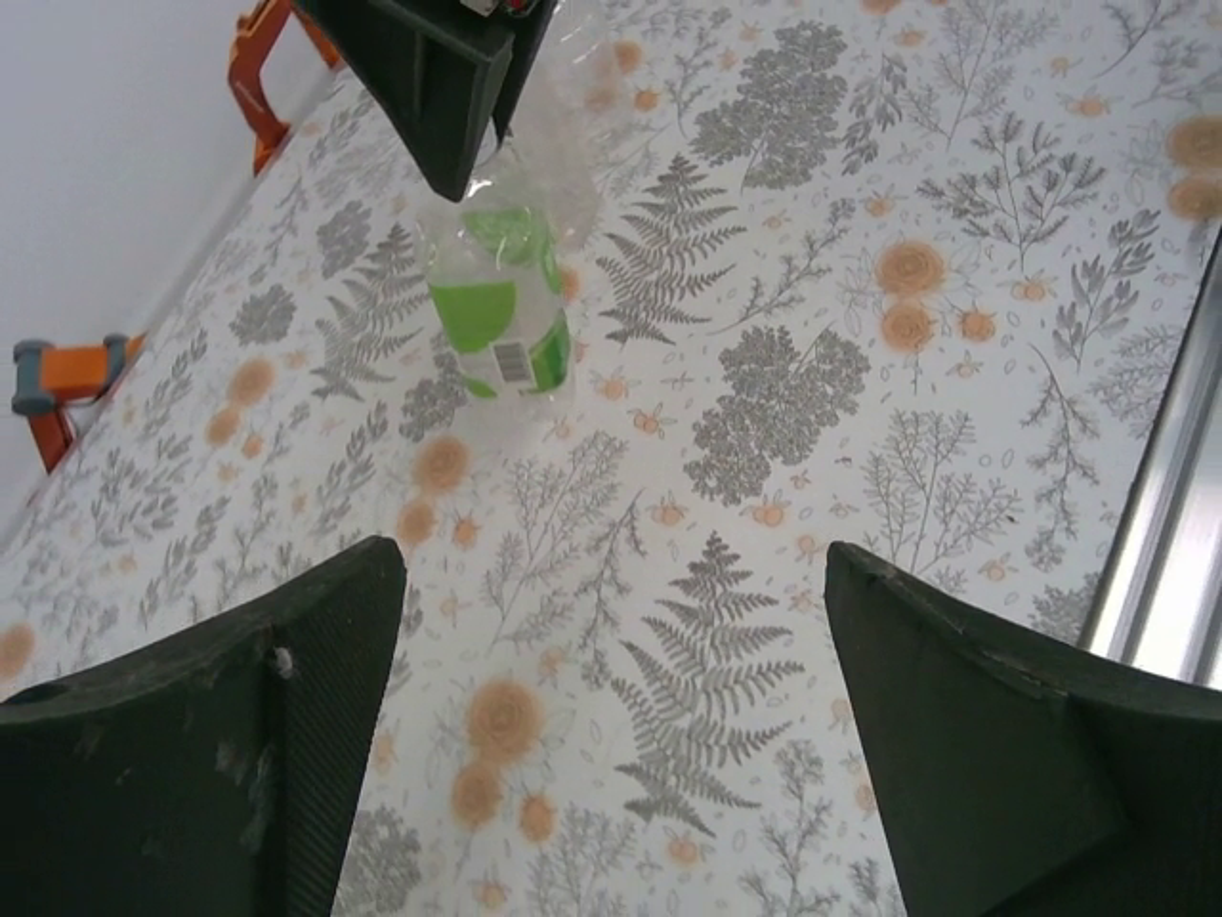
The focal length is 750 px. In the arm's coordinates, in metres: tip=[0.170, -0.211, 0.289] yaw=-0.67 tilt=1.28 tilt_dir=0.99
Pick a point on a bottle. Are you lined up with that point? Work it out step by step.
Bottle: pixel (485, 243)
Going straight down, the gripper lands at: (763, 695)
Error right in the image ≈ -0.084 m
Error up in the image ≈ 0.168 m
Image right, in the arm's axes = (cos(yaw), sin(yaw)) = (cos(-0.67), sin(-0.67)) = (0.784, -0.621)
Image up, in the arm's axes = (-sin(yaw), cos(yaw)) = (0.621, 0.784)
Move = error right × image right + error up × image up = -0.084 × (0.784, -0.621) + 0.168 × (0.621, 0.784) = (0.038, 0.184) m
New position = tip + move = (0.170, -0.211) + (0.038, 0.184) = (0.208, -0.027) m
Length of the move = √(0.038² + 0.184²) = 0.188 m
Lined up (within 0.02 m)? 0.188 ≥ 0.02, so no
